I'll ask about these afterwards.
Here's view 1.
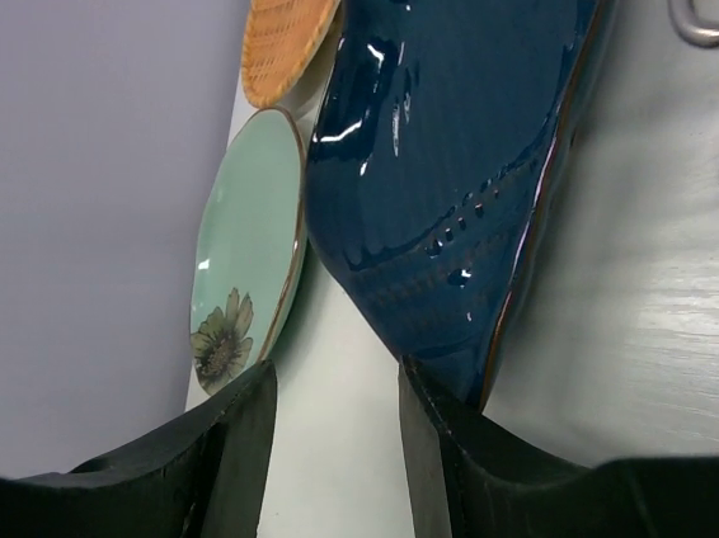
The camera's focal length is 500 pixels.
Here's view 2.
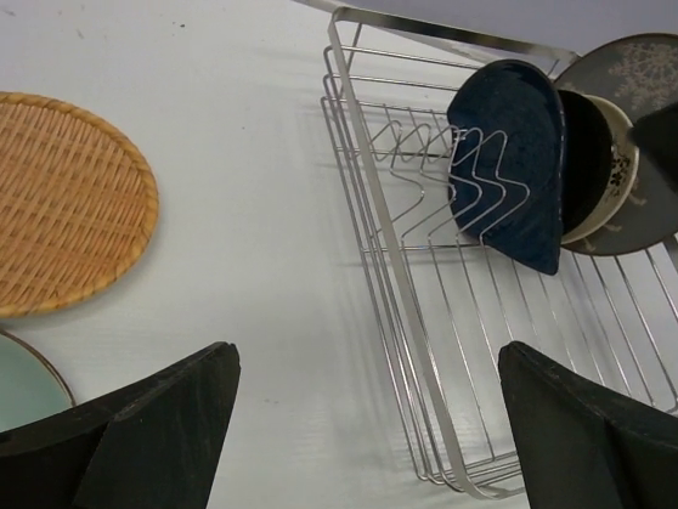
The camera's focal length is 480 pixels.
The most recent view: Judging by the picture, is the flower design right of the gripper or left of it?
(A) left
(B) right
(B) right
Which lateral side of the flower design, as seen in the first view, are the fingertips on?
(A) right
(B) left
(A) right
